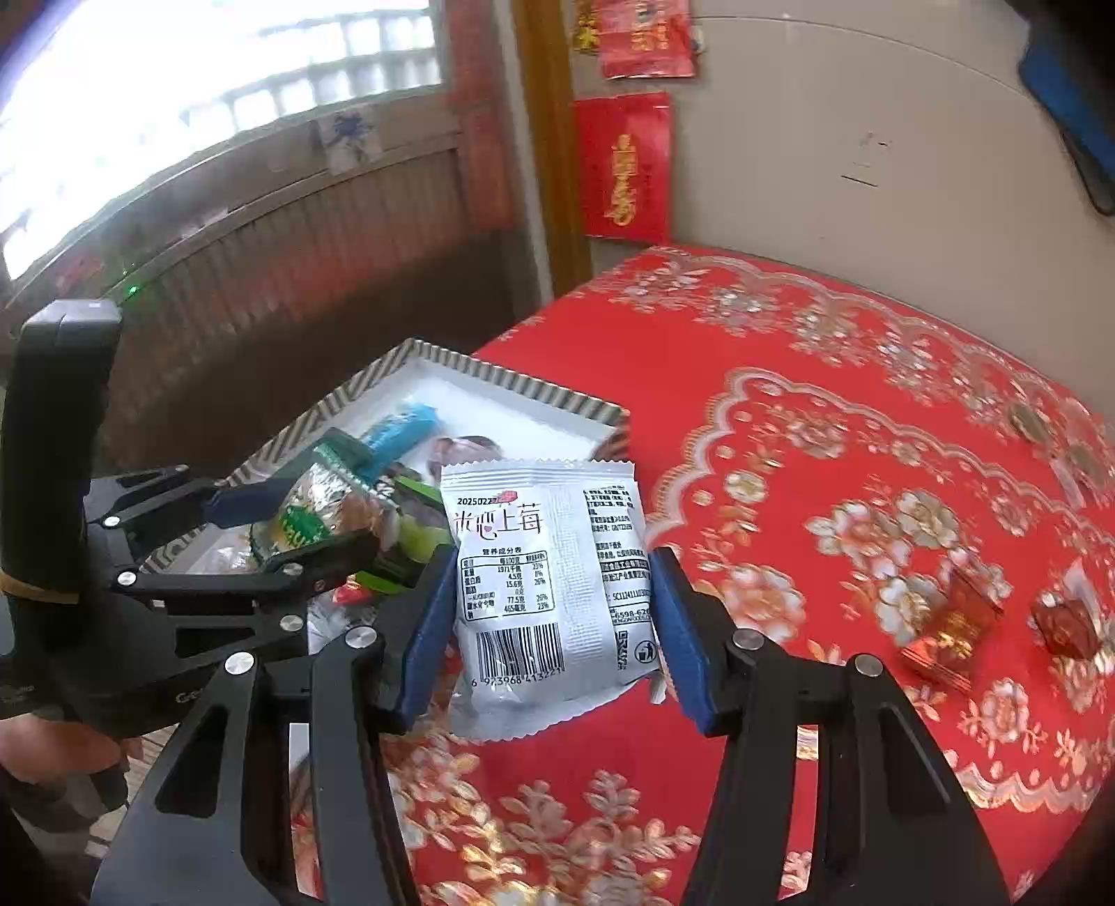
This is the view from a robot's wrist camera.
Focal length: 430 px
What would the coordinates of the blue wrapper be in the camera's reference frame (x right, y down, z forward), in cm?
(-10.5, -2.1, 30.3)
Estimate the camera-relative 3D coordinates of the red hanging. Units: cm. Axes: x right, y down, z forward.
(11.7, -46.4, 57.5)
